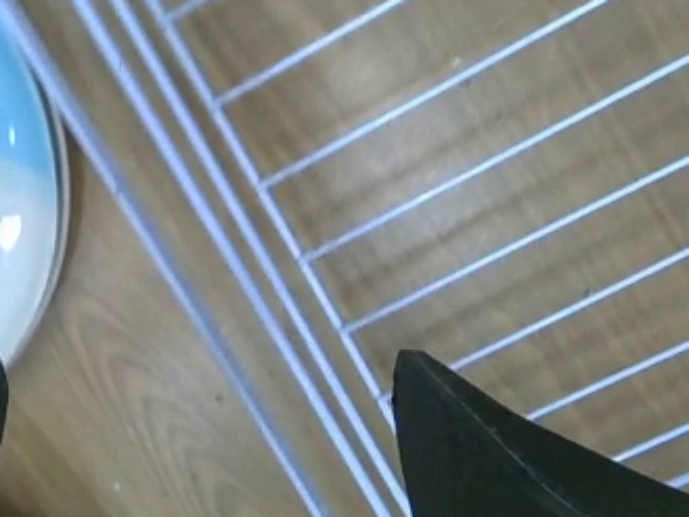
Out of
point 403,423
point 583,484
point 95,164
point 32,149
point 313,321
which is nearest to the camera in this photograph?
point 583,484

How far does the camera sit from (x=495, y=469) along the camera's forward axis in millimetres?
95

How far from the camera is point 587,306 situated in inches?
12.48

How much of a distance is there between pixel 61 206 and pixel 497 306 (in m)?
0.162

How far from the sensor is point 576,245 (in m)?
0.311

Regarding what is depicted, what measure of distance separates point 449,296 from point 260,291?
0.228 feet

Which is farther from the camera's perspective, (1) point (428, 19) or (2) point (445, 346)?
(2) point (445, 346)

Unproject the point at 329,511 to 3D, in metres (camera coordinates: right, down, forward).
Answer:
(-0.006, 0.101, 0.330)

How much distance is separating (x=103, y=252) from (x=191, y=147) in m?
0.051

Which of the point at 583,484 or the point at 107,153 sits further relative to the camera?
the point at 107,153

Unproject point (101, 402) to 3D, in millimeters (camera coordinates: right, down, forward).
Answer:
(-94, 56, 309)

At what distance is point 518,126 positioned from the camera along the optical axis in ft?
0.976

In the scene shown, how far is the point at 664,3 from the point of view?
0.292 m

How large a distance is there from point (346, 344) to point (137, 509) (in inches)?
4.29

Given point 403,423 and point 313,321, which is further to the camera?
point 313,321

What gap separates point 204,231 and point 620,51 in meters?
0.156

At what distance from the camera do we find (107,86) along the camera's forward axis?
0.916 ft

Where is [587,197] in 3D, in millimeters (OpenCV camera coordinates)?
(85, -22, 306)

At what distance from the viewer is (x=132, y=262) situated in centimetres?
29.6

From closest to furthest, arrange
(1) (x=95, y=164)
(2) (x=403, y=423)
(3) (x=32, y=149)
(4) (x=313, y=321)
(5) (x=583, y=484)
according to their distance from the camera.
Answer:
1. (5) (x=583, y=484)
2. (2) (x=403, y=423)
3. (3) (x=32, y=149)
4. (1) (x=95, y=164)
5. (4) (x=313, y=321)

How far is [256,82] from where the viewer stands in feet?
0.929

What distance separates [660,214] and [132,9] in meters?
0.200

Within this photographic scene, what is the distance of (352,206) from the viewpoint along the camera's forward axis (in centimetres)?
29.9
